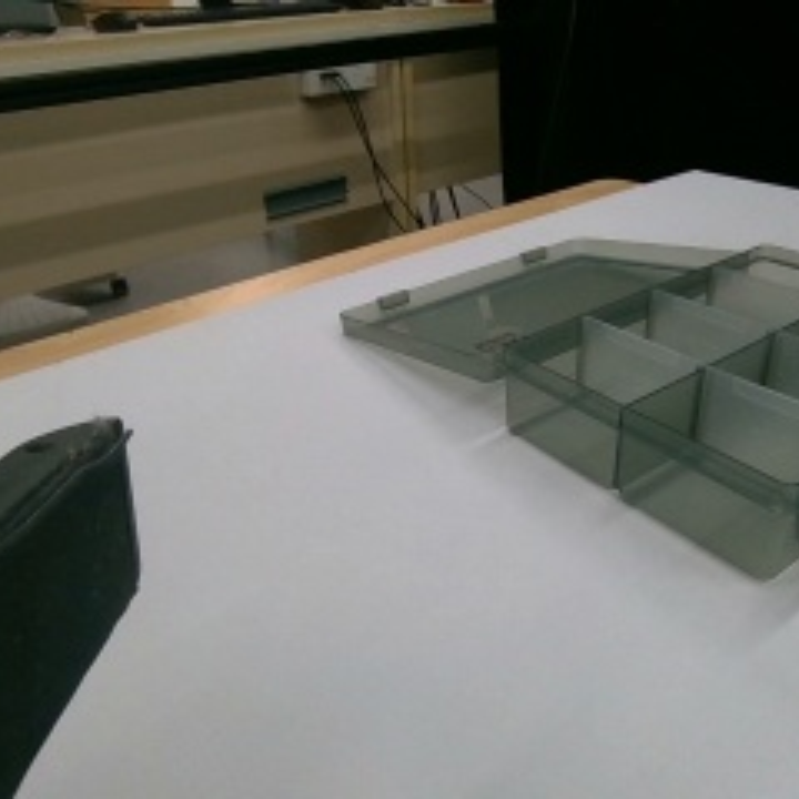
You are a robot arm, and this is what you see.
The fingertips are 11.2cm off the table.
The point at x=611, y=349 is 3.4cm above the table.
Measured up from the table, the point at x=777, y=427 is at 3.1cm.
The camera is 17.6cm above the table.
